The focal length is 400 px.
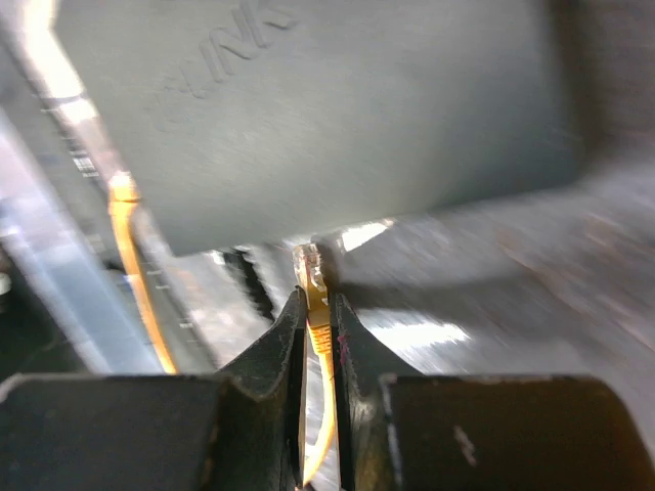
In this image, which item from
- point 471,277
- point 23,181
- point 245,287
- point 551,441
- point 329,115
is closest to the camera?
point 551,441

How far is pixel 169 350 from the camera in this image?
13.13 inches

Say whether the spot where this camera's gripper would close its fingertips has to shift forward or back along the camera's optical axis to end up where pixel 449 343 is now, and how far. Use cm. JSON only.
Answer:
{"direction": "back", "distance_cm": 2.1}

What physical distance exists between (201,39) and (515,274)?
9.9 centimetres

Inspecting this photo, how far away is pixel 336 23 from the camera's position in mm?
73

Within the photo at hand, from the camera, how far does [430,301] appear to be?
0.410 ft

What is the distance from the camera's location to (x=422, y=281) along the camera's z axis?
0.12 m

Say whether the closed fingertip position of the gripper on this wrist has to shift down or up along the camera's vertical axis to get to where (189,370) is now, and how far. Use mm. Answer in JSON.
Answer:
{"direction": "down", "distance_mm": 80}

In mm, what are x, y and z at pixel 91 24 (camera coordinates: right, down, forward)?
(-75, -71, 127)

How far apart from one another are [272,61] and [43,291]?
2.393 feet

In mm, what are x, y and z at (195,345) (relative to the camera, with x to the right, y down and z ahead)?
(-94, 72, 290)

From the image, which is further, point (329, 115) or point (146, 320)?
point (146, 320)

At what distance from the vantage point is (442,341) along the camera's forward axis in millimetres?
130

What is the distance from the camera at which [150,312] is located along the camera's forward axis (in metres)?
0.32

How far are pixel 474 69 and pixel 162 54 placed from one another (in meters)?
0.09

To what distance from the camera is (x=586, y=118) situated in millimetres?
76

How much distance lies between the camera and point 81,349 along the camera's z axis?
2.283ft

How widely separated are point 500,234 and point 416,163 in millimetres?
38

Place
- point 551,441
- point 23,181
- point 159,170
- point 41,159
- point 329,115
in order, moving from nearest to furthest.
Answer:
point 551,441 < point 329,115 < point 159,170 < point 41,159 < point 23,181

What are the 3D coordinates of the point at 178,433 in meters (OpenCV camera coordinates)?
(-0.012, 0.015, 0.031)

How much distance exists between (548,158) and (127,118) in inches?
5.37

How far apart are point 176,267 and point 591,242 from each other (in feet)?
0.72

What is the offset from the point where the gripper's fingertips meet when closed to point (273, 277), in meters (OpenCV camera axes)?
(-0.021, -0.007, 0.029)

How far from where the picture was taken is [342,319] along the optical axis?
0.369ft

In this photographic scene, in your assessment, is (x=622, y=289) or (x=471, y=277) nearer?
(x=622, y=289)

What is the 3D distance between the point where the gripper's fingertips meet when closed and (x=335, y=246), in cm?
2.3

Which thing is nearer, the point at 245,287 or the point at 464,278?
the point at 464,278
